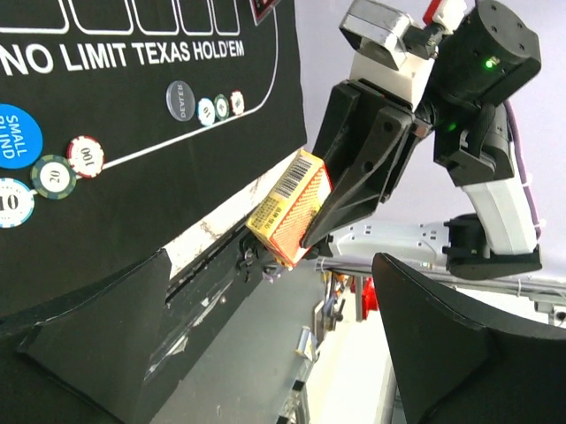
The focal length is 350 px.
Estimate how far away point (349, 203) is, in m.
0.286
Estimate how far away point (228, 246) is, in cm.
59.0
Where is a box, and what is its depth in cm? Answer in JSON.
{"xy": [281, 218], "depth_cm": 22.5}
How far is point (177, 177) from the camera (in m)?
0.462
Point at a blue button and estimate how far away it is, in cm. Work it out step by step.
Position in the image: (20, 132)
Opposite edges: (21, 109), (21, 167)
Apparent size = 167 - 109 = 58 px
Actual size ≈ 4.7 cm
Depth = focal length · actual size / apparent size = 350 · 4.7 / 58 = 28.4 cm
